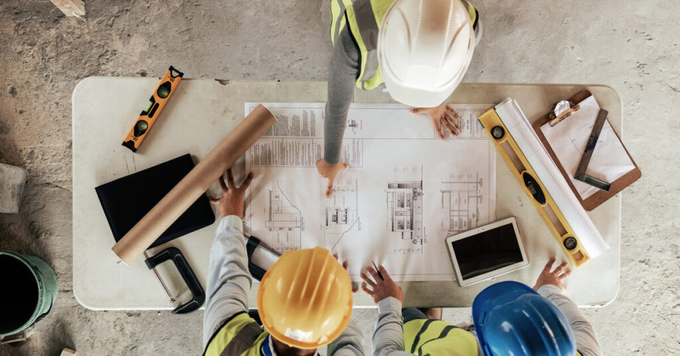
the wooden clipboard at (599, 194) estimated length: 0.35 m
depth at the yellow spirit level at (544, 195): 1.41 m
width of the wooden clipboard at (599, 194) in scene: 0.23 m
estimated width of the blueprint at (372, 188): 0.82 m
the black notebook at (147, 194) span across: 0.26 m
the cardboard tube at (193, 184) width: 0.08 m
